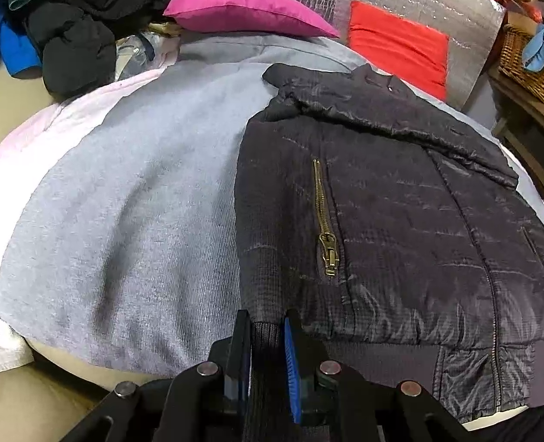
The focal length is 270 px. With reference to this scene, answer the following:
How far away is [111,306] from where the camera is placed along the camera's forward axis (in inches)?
5.89

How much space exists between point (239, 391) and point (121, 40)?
25.58 inches

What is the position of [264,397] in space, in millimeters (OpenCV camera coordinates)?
(-3, 76, 98)

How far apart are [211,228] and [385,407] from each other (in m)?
0.162

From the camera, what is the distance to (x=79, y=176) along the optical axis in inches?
8.68

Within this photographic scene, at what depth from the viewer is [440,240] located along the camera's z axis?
20.2 centimetres

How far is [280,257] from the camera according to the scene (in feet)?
0.487

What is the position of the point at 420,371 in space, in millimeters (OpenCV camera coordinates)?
(105, 100, 142)

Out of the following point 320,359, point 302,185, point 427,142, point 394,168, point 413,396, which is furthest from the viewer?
point 427,142

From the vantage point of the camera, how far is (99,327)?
0.460 feet

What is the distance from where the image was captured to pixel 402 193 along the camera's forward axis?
23.9cm

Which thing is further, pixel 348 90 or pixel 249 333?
pixel 348 90

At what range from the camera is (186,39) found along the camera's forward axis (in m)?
0.472

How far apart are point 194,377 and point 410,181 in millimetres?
270

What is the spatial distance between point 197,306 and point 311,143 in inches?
7.56

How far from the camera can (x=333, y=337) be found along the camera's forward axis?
15.0 centimetres

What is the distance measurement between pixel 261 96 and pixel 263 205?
0.259 metres

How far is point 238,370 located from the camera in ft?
0.243

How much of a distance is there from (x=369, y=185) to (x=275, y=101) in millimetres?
161

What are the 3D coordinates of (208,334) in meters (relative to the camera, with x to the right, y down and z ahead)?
(-0.038, 0.068, 0.148)

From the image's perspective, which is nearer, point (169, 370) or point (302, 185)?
point (169, 370)

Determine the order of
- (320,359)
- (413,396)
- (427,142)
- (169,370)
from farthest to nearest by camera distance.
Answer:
(427,142) > (169,370) > (320,359) > (413,396)
